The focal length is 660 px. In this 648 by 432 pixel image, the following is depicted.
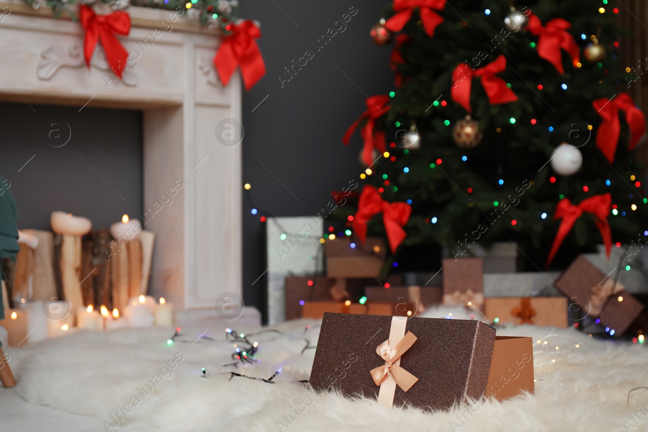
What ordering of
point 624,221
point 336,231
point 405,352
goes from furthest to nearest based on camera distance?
point 336,231, point 624,221, point 405,352

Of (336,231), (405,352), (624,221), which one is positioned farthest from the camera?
(336,231)

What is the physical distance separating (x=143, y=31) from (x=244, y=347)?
1428mm

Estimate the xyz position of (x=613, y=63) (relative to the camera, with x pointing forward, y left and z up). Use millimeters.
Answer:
(2744, -1190, 625)

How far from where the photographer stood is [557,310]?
248cm

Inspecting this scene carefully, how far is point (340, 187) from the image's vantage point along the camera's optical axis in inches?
138

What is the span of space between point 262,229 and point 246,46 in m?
0.89

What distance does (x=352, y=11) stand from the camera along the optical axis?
3.57m

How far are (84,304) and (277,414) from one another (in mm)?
1822

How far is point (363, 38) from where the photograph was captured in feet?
11.8

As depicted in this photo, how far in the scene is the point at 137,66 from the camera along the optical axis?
2729 mm

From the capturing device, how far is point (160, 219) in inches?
119

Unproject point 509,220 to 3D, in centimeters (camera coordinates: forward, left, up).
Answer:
(245, -68, -2)

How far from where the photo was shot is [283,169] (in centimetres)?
336

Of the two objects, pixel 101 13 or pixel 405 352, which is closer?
pixel 405 352

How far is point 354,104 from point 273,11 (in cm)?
64

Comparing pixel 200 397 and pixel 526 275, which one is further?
pixel 526 275

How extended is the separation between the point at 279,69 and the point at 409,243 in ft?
4.11

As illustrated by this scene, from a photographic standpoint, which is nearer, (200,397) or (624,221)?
(200,397)

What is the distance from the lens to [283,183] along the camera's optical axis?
11.0 feet

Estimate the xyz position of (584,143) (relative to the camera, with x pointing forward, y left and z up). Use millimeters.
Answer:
(2649, -1033, 289)

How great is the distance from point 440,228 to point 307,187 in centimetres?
106

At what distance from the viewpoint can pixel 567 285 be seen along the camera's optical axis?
8.30 feet
